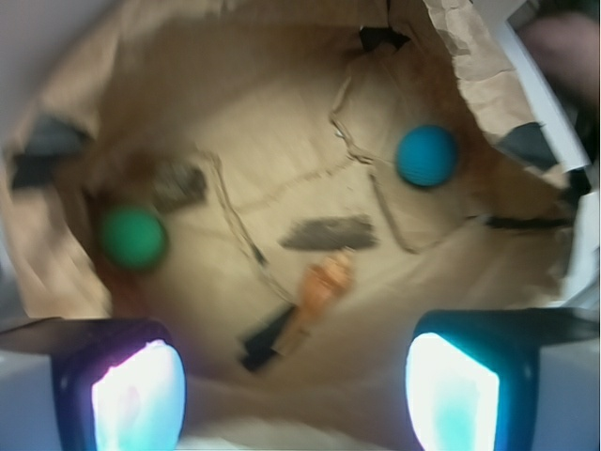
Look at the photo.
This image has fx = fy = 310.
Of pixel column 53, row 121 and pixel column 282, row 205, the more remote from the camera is pixel column 282, row 205.
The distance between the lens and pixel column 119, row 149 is 0.21 m.
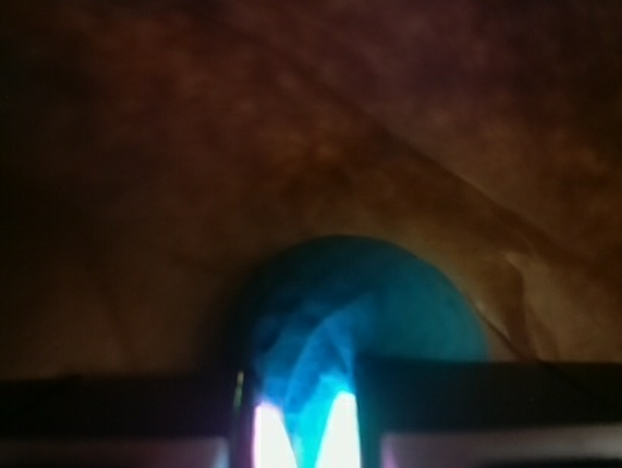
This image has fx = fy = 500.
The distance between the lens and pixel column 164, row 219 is 0.08 m.
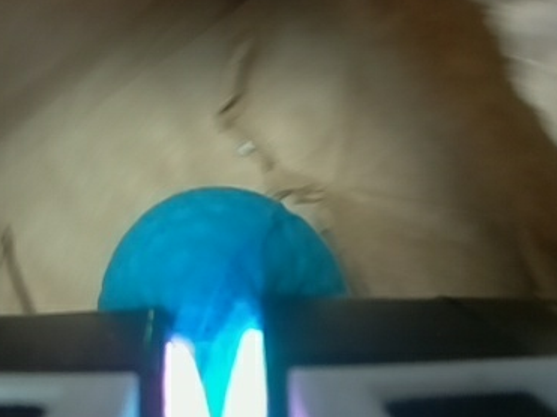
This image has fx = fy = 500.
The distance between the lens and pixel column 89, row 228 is 0.17 m.
